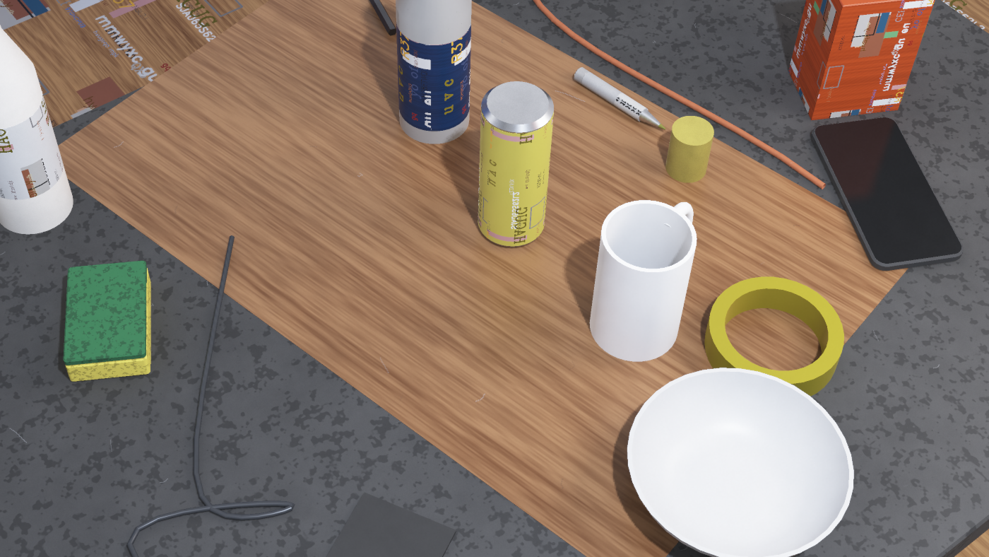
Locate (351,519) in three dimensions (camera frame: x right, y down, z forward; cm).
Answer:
(-9.7, 16.3, 97.2)

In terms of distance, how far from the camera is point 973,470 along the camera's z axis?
3.327 ft

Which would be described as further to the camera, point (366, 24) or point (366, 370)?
point (366, 24)

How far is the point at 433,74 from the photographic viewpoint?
114.1 centimetres

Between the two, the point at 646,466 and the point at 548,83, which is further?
the point at 548,83

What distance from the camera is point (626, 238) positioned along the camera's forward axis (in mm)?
1051

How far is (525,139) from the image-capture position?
103.6 centimetres

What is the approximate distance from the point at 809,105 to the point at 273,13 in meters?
0.484

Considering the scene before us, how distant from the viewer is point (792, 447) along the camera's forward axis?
100.8cm

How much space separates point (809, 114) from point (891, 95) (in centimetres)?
7.1

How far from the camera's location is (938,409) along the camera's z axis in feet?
3.432

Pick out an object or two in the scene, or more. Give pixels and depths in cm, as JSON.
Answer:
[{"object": "phone", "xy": [886, 194], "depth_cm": 116.8}, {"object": "can", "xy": [514, 162], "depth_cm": 105.4}]

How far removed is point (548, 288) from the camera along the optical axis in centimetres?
110.7

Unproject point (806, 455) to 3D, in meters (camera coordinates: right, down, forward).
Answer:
(0.217, 0.123, 1.000)

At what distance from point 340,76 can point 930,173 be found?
50.7 centimetres

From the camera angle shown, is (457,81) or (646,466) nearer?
(646,466)

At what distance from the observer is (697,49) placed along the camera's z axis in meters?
1.286

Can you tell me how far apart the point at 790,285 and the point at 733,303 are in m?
0.047
